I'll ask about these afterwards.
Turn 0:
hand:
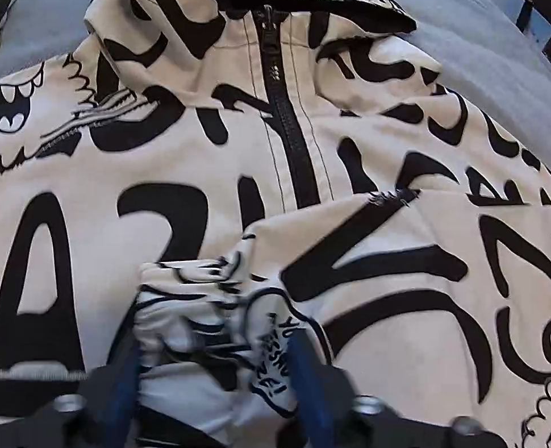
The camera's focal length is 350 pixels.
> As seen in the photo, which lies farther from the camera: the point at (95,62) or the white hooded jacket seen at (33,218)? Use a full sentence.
Comparing the point at (95,62) with the white hooded jacket seen at (33,218), the object at greater depth is the point at (95,62).
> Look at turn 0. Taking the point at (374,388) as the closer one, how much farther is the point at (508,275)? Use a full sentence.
Seen from the camera, the point at (508,275) lies further off than the point at (374,388) by about 5.2 cm.
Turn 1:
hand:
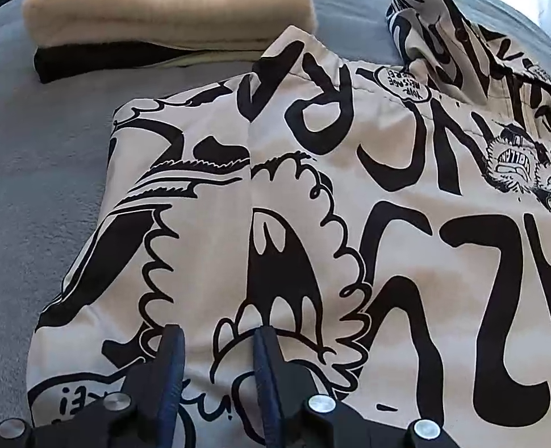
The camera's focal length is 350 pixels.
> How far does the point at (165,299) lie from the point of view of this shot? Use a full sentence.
As far as I can tell, the point at (165,299) is 10.8 cm from the camera.
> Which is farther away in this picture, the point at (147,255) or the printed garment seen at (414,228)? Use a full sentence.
Of the point at (147,255) and the printed garment seen at (414,228), the one with the larger depth is the printed garment seen at (414,228).
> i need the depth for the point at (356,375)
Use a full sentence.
The distance from the camera to the point at (356,375) is 10.9 cm.
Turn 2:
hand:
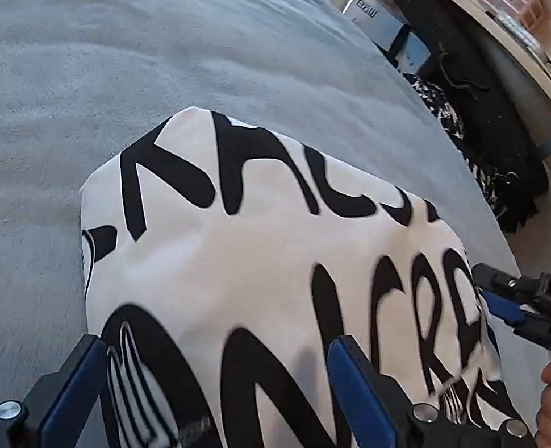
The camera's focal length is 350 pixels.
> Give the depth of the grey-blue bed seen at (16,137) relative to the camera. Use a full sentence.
From the viewpoint of this photo, the grey-blue bed seen at (16,137) is 17.4 cm away.
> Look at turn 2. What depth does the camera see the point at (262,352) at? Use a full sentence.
The point at (262,352) has a depth from the camera of 12.1 cm.
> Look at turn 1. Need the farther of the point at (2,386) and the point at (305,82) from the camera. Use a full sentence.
Of the point at (2,386) and the point at (305,82), the one with the larger depth is the point at (305,82).
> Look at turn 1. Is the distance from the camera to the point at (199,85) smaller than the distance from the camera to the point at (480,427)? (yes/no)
no
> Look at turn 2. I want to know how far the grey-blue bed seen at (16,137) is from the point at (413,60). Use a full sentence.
Measured in 3D, the distance from the grey-blue bed seen at (16,137) to the point at (413,60) is 101.3 cm.
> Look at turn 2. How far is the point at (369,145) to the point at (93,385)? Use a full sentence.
The segment joining the point at (369,145) and the point at (93,385) has a length of 35.4 cm.
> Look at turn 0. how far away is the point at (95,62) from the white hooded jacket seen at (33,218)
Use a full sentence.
The white hooded jacket seen at (33,218) and the point at (95,62) are 10.1 cm apart.
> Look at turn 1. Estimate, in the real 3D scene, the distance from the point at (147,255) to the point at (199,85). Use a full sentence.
A straight line from the point at (147,255) to the point at (199,85) would be 16.6 cm long.
